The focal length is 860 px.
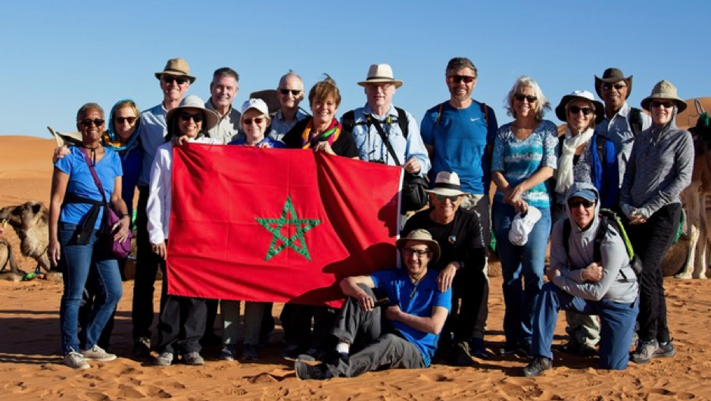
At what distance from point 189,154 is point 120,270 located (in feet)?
4.25

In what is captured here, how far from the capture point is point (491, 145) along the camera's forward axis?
8312mm

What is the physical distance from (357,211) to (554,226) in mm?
1776

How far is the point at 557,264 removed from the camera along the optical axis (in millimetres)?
7656

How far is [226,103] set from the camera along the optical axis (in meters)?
8.55

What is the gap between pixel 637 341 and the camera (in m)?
8.27

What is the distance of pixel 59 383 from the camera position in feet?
23.3

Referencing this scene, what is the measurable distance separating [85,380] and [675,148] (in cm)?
551

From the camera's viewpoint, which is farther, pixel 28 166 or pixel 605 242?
pixel 28 166

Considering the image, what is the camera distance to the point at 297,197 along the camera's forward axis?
7.93m

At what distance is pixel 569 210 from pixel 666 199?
0.97 m

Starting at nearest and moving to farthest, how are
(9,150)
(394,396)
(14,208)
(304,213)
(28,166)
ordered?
(394,396)
(304,213)
(14,208)
(28,166)
(9,150)

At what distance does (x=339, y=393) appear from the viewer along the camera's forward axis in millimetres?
6801

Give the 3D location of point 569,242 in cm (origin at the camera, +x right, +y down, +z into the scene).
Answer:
(188, 36, 757)

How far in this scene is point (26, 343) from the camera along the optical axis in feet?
29.5

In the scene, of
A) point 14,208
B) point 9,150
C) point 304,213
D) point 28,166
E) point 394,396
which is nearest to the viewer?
point 394,396

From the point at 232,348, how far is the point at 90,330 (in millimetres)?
1279

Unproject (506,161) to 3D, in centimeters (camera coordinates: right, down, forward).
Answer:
(141, -37, 802)

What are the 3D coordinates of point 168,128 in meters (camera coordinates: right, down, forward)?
(-1.70, -0.65, 7.87)

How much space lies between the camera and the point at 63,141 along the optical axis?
7.68 meters

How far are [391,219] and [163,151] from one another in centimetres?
215

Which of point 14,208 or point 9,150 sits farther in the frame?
point 9,150

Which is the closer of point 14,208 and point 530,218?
point 530,218
